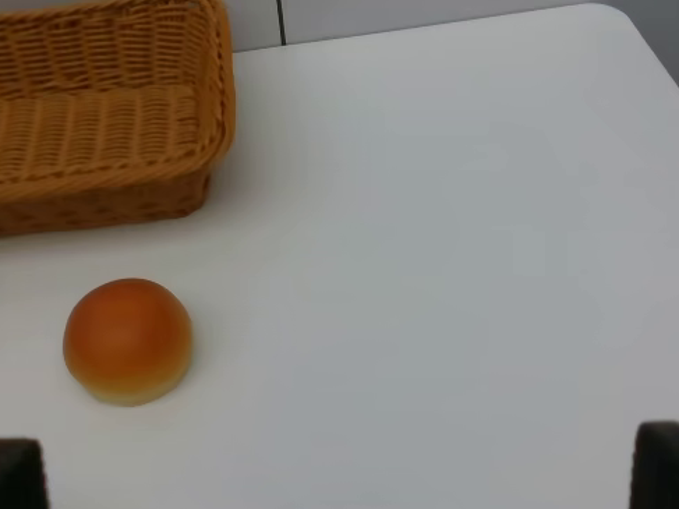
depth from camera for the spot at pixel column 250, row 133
595 millimeters.
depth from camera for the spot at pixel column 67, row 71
613 millimeters.
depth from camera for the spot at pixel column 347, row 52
654 millimeters.
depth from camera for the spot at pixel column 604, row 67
620 millimeters.
